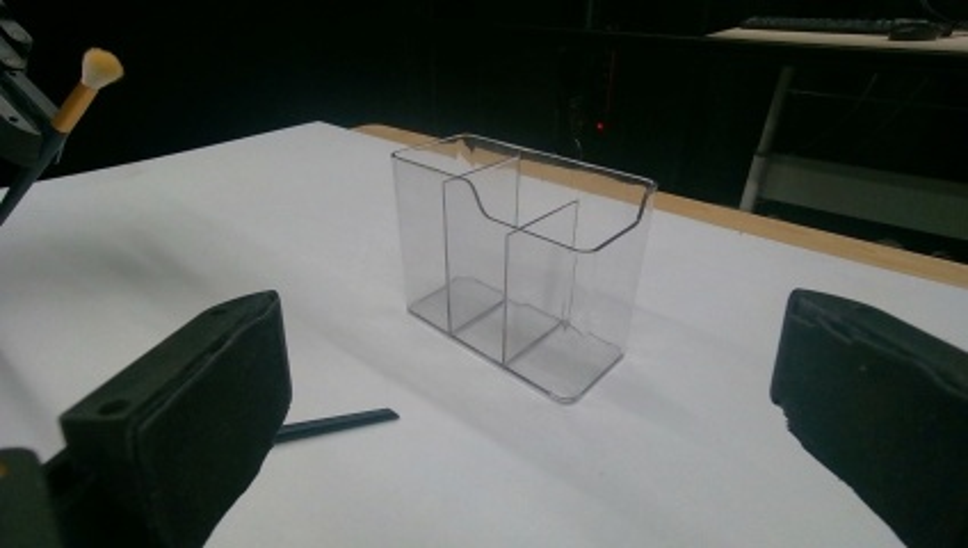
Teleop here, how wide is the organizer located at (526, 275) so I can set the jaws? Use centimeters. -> 13.2 cm
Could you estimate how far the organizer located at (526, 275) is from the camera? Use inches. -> 9.0 in
